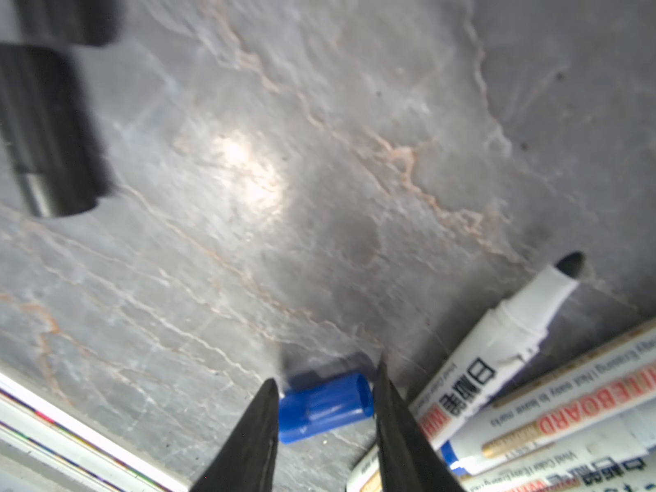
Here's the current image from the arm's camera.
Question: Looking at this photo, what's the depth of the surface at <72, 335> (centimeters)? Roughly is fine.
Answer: 11 cm.

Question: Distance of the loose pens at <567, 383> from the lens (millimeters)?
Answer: 81 mm.

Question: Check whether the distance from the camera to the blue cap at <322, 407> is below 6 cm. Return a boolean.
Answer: False

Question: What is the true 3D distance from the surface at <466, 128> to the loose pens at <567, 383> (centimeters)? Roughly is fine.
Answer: 8 cm.

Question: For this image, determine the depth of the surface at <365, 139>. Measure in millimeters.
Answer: 63 mm.

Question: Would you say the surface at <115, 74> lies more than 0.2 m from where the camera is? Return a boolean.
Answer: False

